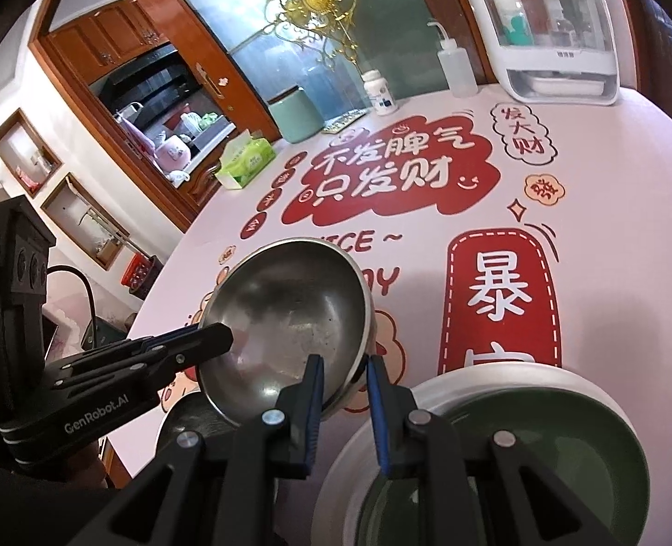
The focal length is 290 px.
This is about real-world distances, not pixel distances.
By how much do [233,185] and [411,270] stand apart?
533 mm

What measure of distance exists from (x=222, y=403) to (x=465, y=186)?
0.316 m

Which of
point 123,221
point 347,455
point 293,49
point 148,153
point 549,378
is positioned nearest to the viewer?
point 549,378

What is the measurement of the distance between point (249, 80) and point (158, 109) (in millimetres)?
1545

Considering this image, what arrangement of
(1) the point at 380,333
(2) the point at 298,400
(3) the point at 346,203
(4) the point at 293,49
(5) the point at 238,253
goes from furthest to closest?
(4) the point at 293,49 > (5) the point at 238,253 > (3) the point at 346,203 > (1) the point at 380,333 > (2) the point at 298,400

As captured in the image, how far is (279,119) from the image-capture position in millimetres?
611

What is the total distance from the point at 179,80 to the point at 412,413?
260.4cm

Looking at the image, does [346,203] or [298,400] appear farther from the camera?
[346,203]

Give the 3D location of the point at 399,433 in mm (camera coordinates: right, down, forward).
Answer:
(18, 46, 70)

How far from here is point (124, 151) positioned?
956 millimetres

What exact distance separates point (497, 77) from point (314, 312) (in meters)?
0.575

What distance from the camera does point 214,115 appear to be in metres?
1.550

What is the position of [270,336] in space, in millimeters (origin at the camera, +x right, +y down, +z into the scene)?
(-40, 38, 166)

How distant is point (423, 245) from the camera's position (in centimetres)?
27.0

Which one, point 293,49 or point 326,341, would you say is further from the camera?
point 293,49

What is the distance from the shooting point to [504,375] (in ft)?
0.483

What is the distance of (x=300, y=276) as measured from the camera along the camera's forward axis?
169 millimetres

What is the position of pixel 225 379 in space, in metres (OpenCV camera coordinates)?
(-0.065, 0.061, 0.147)

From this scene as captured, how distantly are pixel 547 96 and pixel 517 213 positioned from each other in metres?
0.328

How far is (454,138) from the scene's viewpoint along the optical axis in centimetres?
36.6

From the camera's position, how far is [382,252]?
289mm

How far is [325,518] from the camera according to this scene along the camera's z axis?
0.137m

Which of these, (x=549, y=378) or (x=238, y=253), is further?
(x=238, y=253)
